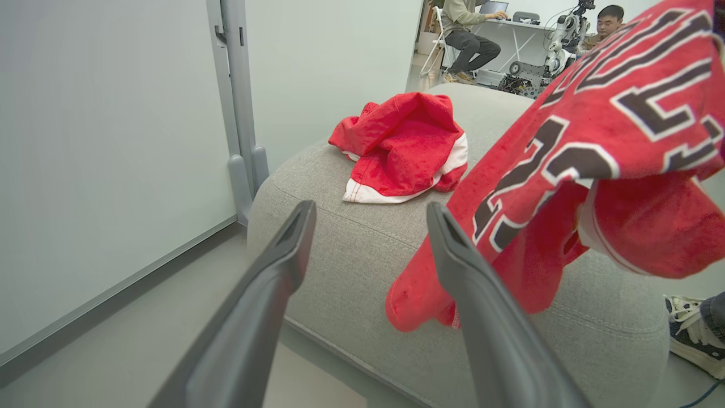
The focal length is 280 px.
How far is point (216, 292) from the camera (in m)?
0.596
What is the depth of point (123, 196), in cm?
46.0
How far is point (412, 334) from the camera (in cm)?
31.8
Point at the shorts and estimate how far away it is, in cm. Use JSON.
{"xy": [405, 147], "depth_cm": 34.3}
